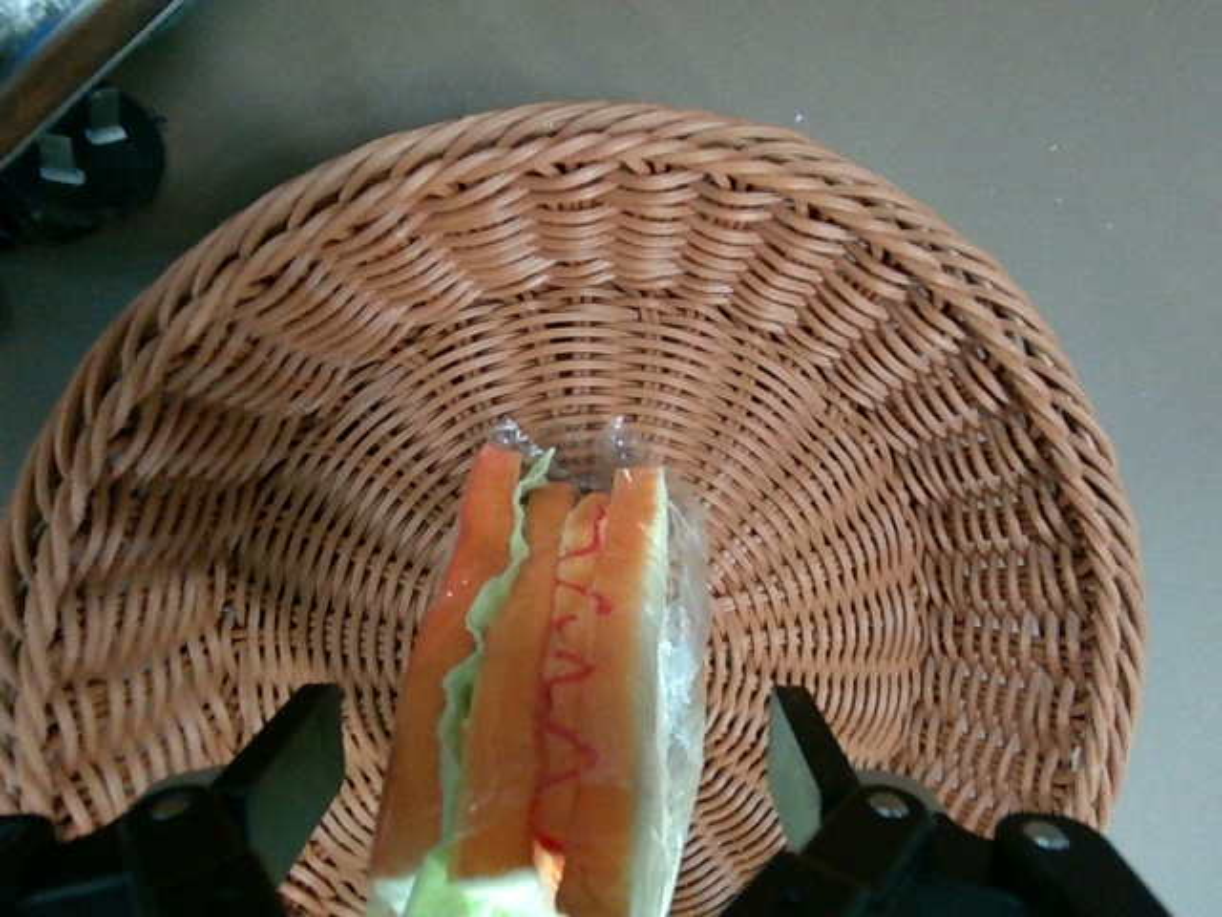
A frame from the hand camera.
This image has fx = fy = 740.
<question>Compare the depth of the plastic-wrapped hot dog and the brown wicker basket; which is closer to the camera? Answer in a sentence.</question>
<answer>I'd say the plastic-wrapped hot dog.</answer>
